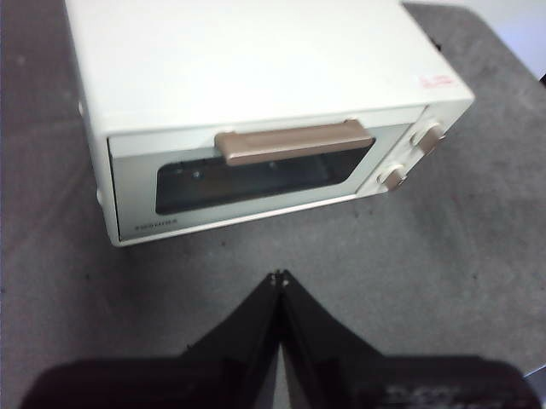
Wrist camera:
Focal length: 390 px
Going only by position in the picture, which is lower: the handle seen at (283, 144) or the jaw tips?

the jaw tips

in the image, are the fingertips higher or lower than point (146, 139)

lower

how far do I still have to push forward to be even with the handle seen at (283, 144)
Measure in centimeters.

19.6 cm

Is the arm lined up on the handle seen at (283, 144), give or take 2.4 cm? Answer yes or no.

yes

